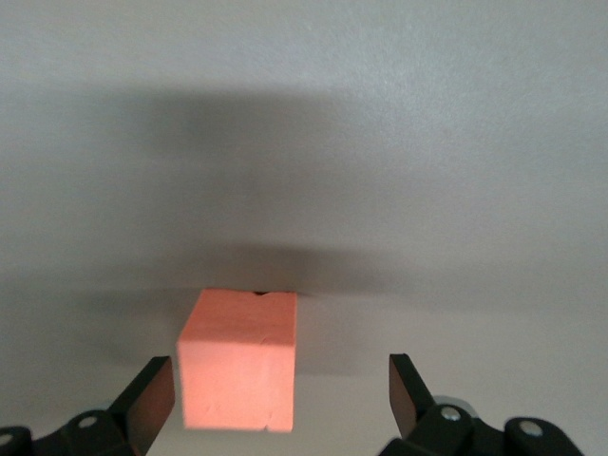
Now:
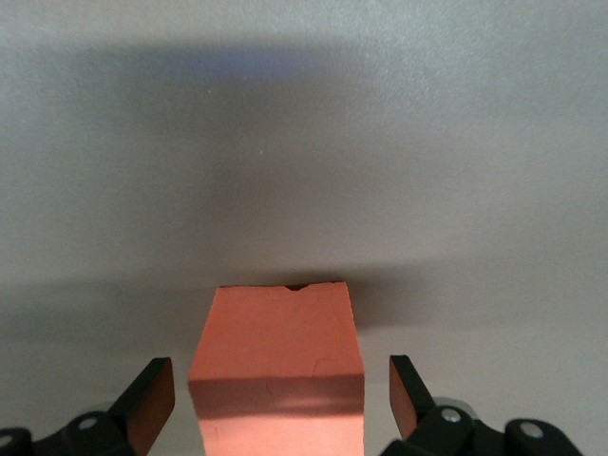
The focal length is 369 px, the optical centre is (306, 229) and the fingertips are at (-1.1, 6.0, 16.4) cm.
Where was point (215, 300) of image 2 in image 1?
[201, 296]
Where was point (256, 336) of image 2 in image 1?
[228, 319]
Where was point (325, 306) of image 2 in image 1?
[280, 305]
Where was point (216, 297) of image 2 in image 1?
[202, 294]
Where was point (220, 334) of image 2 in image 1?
[204, 316]
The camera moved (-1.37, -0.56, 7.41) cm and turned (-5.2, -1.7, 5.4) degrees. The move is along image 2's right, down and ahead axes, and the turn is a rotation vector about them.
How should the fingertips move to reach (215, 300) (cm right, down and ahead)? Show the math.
Same point in image 1: (201, 296)
Lens distortion: small
Without the rotation = (201, 296) rotated by (5.2, 1.7, -5.4) degrees = (219, 270)
Shift in y = 270 − 300 = -30 px
Pixels from centre = 270 − 229 = 41 px
Depth = (focal length × move down − pixels from centre × move ahead) ÷ shift = (369 × (-0.56) − 41 × 7.41) ÷ (-30) = (-206.64 − 303.81) ÷ (-30) = -510.45 ÷ (-30) = 17.0 cm
Right of the camera = (x − centre x) × depth ÷ focal length = (215 − 306) × 17.0 ÷ 369 = -4.2 cm
Down from the camera = (y − centre y) × depth ÷ focal length = (300 − 229) × 17.0 ÷ 369 = 3.3 cm
From the fingertips = (right, down, depth) − fingertips = (-4.2, 3.3, 17.0) − (-1.1, 6.0, 16.4) = (-3.1, -2.7, 0.6) cm
Between the fingers? no
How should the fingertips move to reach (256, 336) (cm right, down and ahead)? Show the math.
Same point in image 1: (228, 319)
Lens distortion: small
Without the rotation = (228, 319) rotated by (5.2, 1.7, -5.4) degrees = (248, 290)
Shift in y = 290 − 336 = -46 px
Pixels from centre = 290 − 229 = 61 px
Depth = (focal length × move down − pixels from centre × move ahead) ÷ shift = (369 × (-0.56) − 61 × 7.41) ÷ (-46) = (-206.64 − 452.01) ÷ (-46) = -658.65 ÷ (-46) = 14.3 cm
Right of the camera = (x − centre x) × depth ÷ focal length = (256 − 306) × 14.3 ÷ 369 = -1.9 cm
Down from the camera = (y − centre y) × depth ÷ focal length = (336 − 229) × 14.3 ÷ 369 = 4.1 cm
From the fingertips = (right, down, depth) − fingertips = (-1.9, 4.1, 14.3) − (-1.1, 6.0, 16.4) = (-0.8, -1.9, -2.1) cm
Between the fingers? no
